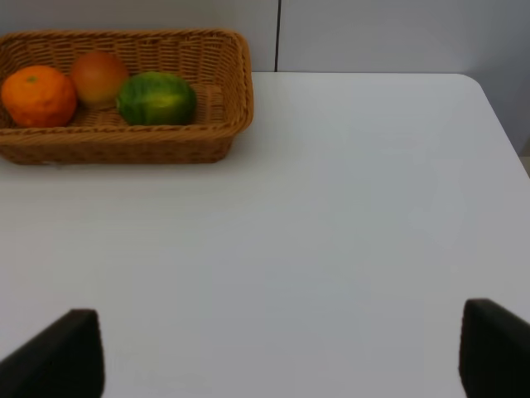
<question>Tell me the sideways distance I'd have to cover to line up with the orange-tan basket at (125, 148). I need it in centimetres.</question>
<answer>left: 14.4 centimetres</answer>
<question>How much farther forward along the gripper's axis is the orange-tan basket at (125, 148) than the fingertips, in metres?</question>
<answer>about 0.392 metres</answer>
